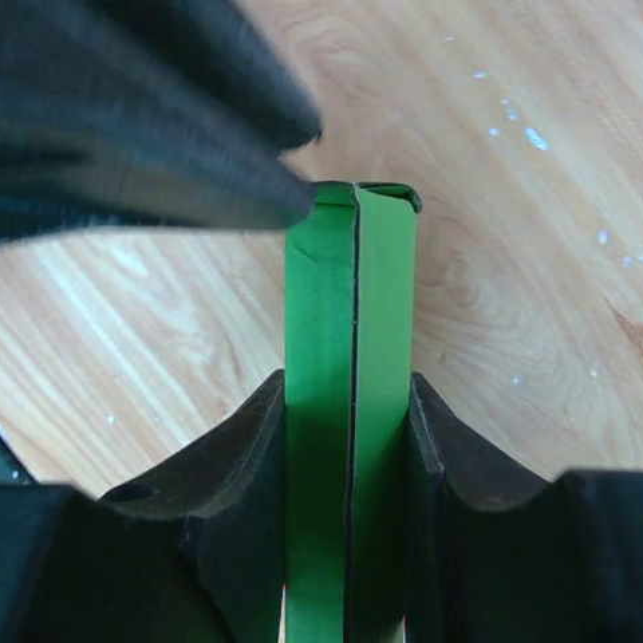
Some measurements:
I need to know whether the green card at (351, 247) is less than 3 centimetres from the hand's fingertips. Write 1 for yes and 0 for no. 0
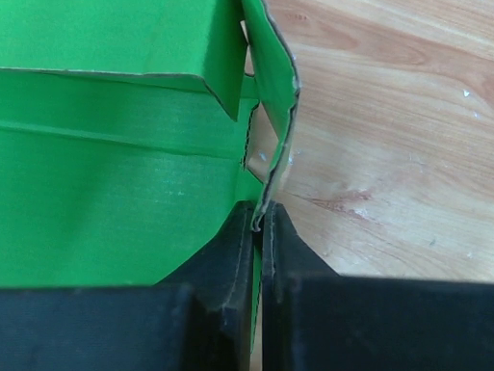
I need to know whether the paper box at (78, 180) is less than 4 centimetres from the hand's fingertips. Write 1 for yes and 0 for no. 0
